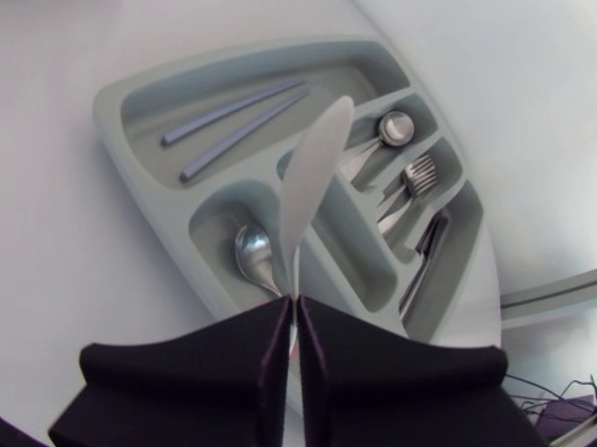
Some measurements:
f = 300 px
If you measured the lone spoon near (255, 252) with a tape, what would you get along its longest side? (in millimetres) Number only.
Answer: 38
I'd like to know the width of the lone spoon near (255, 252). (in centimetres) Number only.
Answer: 2.1
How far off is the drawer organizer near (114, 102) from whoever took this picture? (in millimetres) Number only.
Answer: 138
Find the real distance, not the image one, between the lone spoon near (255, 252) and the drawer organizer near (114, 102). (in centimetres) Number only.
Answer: 12.5
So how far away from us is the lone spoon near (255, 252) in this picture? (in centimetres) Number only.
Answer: 18.5
